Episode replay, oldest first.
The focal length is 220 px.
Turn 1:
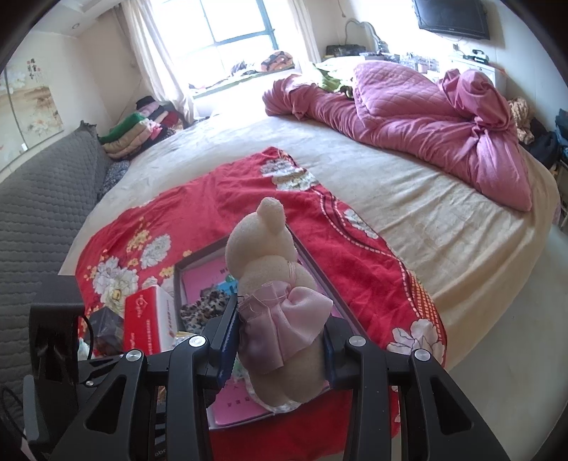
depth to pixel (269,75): 227.7cm
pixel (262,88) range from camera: 236.5cm
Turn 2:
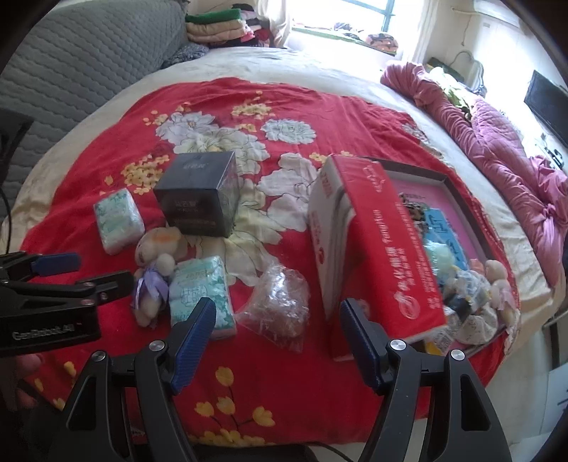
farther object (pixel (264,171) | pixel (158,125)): Pixel (158,125)
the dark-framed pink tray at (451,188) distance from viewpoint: 32.1cm
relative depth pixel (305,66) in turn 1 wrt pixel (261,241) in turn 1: 204.8cm
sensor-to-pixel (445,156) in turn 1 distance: 39.5cm
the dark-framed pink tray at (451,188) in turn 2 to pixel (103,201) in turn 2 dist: 57.5cm
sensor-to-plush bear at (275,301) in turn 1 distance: 9.3cm
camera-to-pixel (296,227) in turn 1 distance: 41.1cm
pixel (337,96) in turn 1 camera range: 72.8cm
